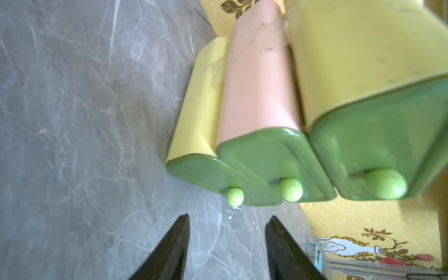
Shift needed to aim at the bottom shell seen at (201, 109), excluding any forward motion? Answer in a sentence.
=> To line the gripper up with the bottom shell seen at (201, 109), it should move 2.6 centimeters to the left and 3.5 centimeters up.
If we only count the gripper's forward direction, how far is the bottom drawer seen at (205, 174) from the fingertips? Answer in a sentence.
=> The bottom drawer seen at (205, 174) lies ahead of the gripper tips, along the gripper axis, by 7.1 centimeters.
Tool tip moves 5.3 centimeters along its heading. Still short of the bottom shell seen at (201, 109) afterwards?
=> yep
